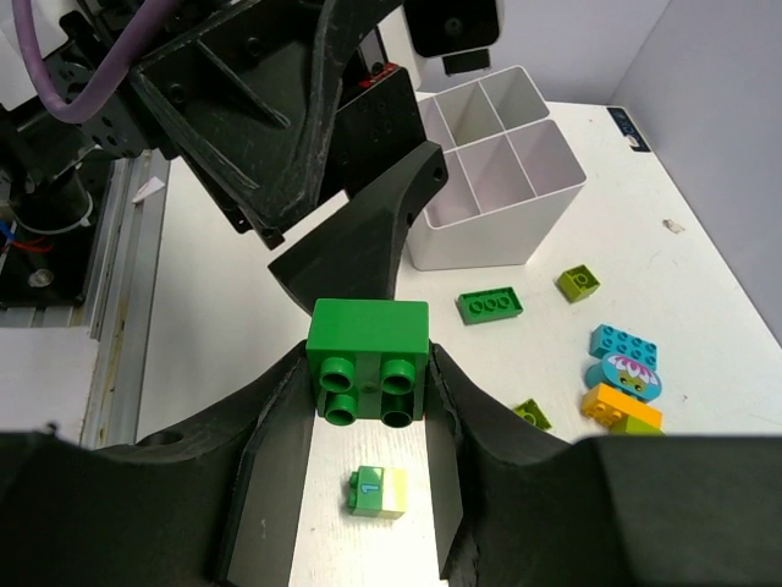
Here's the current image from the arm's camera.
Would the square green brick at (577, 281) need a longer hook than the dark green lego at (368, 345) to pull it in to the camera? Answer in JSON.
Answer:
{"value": "yes"}
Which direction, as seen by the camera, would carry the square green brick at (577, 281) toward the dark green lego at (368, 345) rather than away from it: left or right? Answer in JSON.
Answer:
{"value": "left"}
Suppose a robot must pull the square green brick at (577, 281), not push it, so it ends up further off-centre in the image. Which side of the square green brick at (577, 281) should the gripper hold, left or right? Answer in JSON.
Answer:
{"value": "right"}
